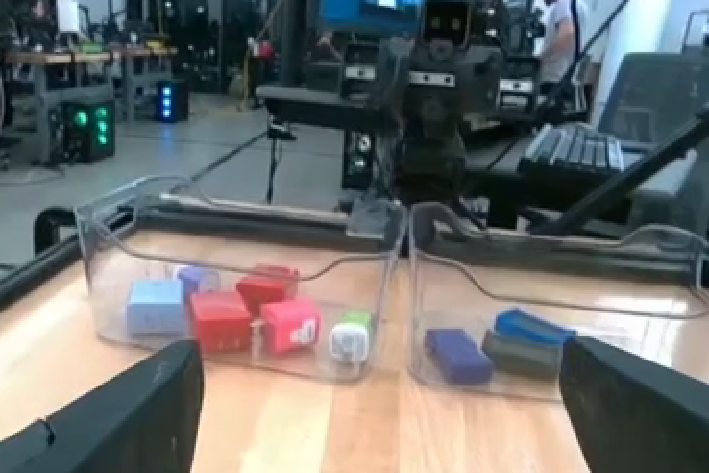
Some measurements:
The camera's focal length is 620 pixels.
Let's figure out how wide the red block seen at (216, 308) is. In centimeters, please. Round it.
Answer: Approximately 4cm.
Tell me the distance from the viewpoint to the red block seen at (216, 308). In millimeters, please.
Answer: Its depth is about 478mm.
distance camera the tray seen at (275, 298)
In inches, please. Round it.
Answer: Around 20in.
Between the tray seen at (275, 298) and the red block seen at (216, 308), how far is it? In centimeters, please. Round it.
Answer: Straight line: 6cm.
